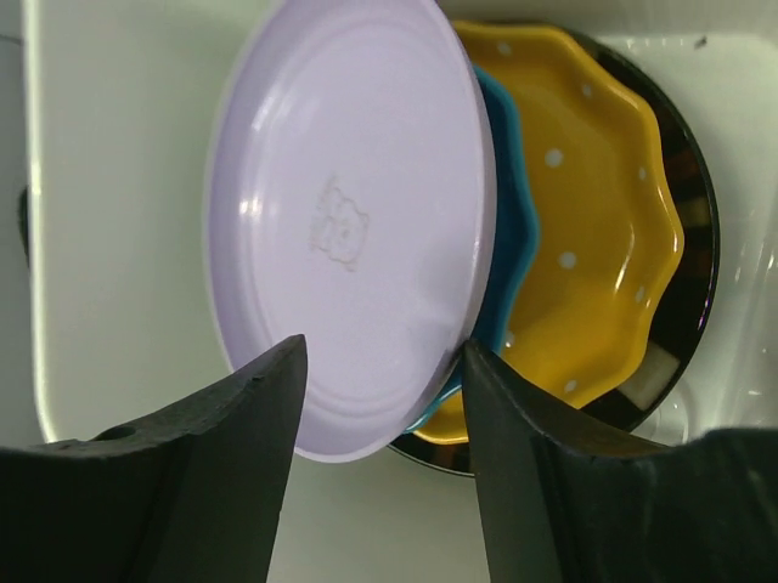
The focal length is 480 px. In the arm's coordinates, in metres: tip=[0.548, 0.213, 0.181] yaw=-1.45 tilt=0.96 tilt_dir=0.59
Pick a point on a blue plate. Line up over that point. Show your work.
Blue plate: pixel (513, 230)
Going straight down, the gripper lands at: (434, 334)
Error right in the picture ≈ 0.027 m
Error up in the picture ≈ 0.038 m
Picture right, in the arm's axes = (cos(yaw), sin(yaw)) = (cos(-1.45), sin(-1.45)) = (0.121, -0.993)
Picture up, in the arm's axes = (-sin(yaw), cos(yaw)) = (0.993, 0.121)
Move = error right × picture right + error up × picture up = 0.027 × (0.121, -0.993) + 0.038 × (0.993, 0.121) = (0.041, -0.022) m
Goal = tip + move = (0.548, 0.213) + (0.041, -0.022) = (0.589, 0.191) m
Length of the move = √(0.041² + (-0.022)²) = 0.047 m
Lined up to begin with (within 0.02 m)? 0.047 ≥ 0.02, so no
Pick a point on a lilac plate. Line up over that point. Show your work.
Lilac plate: pixel (348, 230)
Going straight down, the gripper lands at: (434, 334)
Error right in the picture ≈ -0.050 m
Error up in the picture ≈ 0.041 m
Picture right, in the arm's axes = (cos(yaw), sin(yaw)) = (cos(-1.45), sin(-1.45)) = (0.121, -0.993)
Picture up, in the arm's axes = (-sin(yaw), cos(yaw)) = (0.993, 0.121)
Move = error right × picture right + error up × picture up = -0.050 × (0.121, -0.993) + 0.041 × (0.993, 0.121) = (0.035, 0.055) m
Goal = tip + move = (0.548, 0.213) + (0.035, 0.055) = (0.583, 0.268) m
Length of the move = √(0.035² + 0.055²) = 0.065 m
Lined up to begin with (within 0.02 m)? 0.065 ≥ 0.02, so no
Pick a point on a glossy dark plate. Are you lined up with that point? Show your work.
Glossy dark plate: pixel (694, 230)
Going straight down, the gripper lands at: (434, 334)
Error right in the picture ≈ 0.079 m
Error up in the picture ≈ 0.040 m
Picture right, in the arm's axes = (cos(yaw), sin(yaw)) = (cos(-1.45), sin(-1.45)) = (0.121, -0.993)
Picture up, in the arm's axes = (-sin(yaw), cos(yaw)) = (0.993, 0.121)
Move = error right × picture right + error up × picture up = 0.079 × (0.121, -0.993) + 0.040 × (0.993, 0.121) = (0.049, -0.074) m
Goal = tip + move = (0.548, 0.213) + (0.049, -0.074) = (0.597, 0.139) m
Length of the move = √(0.049² + (-0.074)²) = 0.089 m
Lined up (within 0.02 m)? 0.089 ≥ 0.02, so no
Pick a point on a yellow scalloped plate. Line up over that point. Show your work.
Yellow scalloped plate: pixel (595, 230)
Going straight down, the gripper lands at: (434, 334)
Error right in the picture ≈ 0.043 m
Error up in the picture ≈ 0.040 m
Picture right, in the arm's axes = (cos(yaw), sin(yaw)) = (cos(-1.45), sin(-1.45)) = (0.121, -0.993)
Picture up, in the arm's axes = (-sin(yaw), cos(yaw)) = (0.993, 0.121)
Move = error right × picture right + error up × picture up = 0.043 × (0.121, -0.993) + 0.040 × (0.993, 0.121) = (0.045, -0.038) m
Goal = tip + move = (0.548, 0.213) + (0.045, -0.038) = (0.593, 0.175) m
Length of the move = √(0.045² + (-0.038)²) = 0.059 m
Lined up to begin with (within 0.02 m)? 0.059 ≥ 0.02, so no
